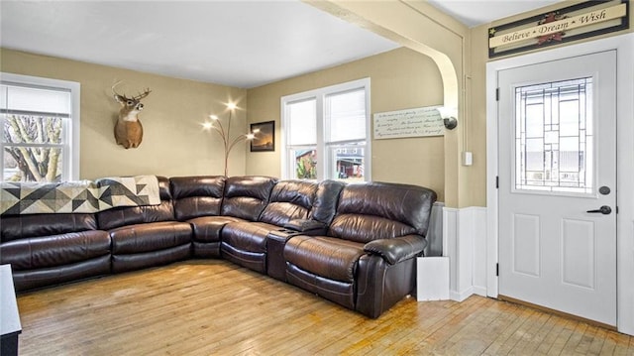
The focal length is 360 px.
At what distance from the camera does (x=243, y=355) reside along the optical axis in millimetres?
2318

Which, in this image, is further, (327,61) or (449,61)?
(327,61)

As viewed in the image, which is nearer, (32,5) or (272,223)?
(32,5)

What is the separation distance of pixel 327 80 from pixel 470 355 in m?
3.51

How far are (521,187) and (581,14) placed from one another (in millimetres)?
1414

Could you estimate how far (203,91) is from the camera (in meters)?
5.64

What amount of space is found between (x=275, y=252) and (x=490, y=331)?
204cm

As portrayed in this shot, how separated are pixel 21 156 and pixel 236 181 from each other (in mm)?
2534

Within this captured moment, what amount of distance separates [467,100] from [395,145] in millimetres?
892

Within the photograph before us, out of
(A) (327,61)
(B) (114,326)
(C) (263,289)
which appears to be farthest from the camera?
(A) (327,61)

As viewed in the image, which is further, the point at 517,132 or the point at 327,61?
the point at 327,61

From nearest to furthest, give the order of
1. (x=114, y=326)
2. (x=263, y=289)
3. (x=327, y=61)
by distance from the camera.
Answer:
(x=114, y=326) < (x=263, y=289) < (x=327, y=61)

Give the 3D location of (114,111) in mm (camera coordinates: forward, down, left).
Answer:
(4785, -883, 2696)

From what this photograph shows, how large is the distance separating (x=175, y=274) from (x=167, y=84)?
280 cm

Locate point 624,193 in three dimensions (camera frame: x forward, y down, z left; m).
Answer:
(2.62, 0.12, -2.24)

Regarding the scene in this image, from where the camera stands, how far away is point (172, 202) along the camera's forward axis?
16.3 feet

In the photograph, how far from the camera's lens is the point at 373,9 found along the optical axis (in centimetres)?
233

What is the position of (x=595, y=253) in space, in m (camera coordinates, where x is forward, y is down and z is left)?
(2.76, 0.58, -2.14)

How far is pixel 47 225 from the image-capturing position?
3834 mm

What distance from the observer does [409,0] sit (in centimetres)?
263

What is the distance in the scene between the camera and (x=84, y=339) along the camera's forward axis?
2506mm

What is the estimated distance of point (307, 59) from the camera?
431 centimetres

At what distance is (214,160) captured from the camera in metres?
5.85
